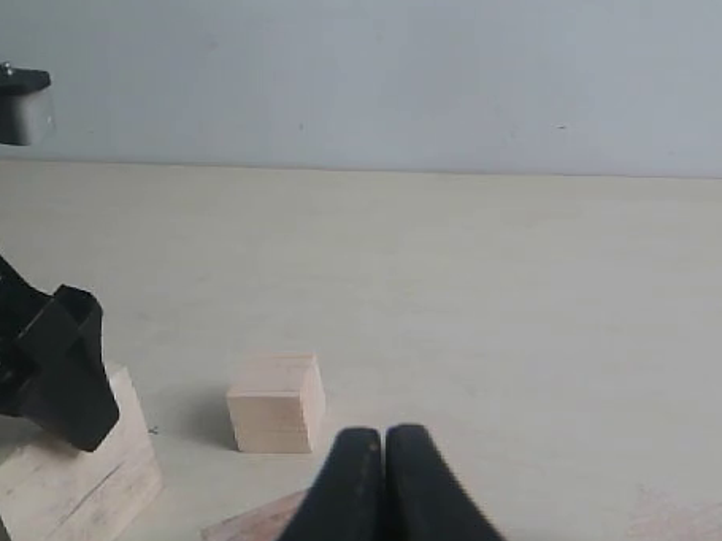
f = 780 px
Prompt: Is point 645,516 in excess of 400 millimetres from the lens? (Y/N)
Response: N

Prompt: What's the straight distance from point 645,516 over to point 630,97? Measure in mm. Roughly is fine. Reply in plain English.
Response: Point 645,516 and point 630,97 sit about 448 millimetres from each other.

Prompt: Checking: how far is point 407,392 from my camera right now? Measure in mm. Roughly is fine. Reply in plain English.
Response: By my estimate, point 407,392 is 450 millimetres from the camera.

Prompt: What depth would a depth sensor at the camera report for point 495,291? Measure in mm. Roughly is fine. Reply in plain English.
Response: The camera's distance to point 495,291 comes out to 535 millimetres.

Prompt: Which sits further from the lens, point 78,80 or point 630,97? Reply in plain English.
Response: From the camera's viewpoint, the farther of point 630,97 and point 78,80 is point 78,80.

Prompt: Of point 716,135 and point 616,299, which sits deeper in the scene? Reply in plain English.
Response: Of the pair point 716,135 and point 616,299, the one farther out is point 716,135.

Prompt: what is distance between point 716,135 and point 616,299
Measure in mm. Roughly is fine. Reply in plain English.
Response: In the real scene, point 716,135 and point 616,299 are separated by 217 millimetres, point to point.

